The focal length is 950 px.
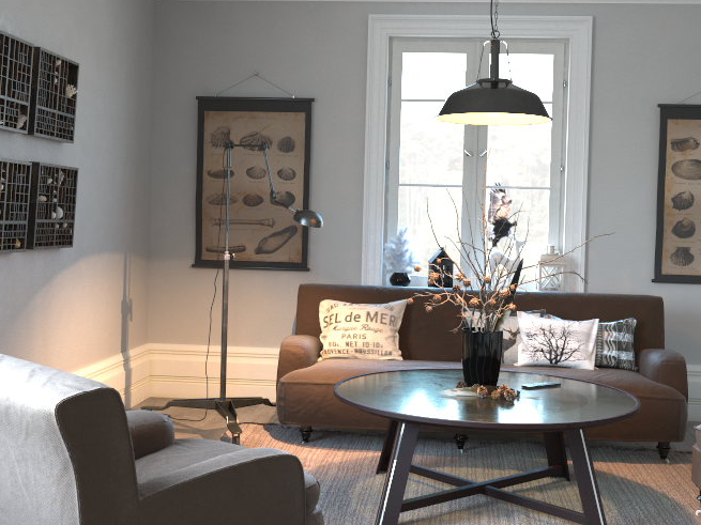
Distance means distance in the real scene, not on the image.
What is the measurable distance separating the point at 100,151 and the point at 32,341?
1.29 meters

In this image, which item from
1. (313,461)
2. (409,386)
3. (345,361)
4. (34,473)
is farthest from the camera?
(345,361)

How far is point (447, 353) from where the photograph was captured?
218 inches

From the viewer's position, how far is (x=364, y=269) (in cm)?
621

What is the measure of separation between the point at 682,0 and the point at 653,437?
2851 millimetres

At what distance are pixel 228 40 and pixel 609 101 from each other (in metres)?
2.52

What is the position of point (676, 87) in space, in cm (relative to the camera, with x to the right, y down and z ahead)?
(208, -112, 598)

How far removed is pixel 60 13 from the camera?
4.82m

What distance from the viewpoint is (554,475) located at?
443 cm

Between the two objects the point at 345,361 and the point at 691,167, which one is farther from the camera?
the point at 691,167

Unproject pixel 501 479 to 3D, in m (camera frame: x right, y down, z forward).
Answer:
(0.66, 0.95, 4.18)

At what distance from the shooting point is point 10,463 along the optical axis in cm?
253

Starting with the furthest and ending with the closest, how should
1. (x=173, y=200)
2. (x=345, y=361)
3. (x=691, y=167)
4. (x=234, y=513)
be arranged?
1. (x=173, y=200)
2. (x=691, y=167)
3. (x=345, y=361)
4. (x=234, y=513)

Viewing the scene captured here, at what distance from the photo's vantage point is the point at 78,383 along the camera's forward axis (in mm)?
2343

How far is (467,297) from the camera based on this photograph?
5579mm

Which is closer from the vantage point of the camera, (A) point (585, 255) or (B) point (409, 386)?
(B) point (409, 386)

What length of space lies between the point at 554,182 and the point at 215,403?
2594 millimetres

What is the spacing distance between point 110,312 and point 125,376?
0.44 metres

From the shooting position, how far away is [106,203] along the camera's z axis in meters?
5.56

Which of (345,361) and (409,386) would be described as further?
(345,361)

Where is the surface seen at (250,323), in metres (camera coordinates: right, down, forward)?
(-0.66, 0.40, 6.33)

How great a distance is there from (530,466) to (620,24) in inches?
116

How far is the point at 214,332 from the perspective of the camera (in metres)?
6.36
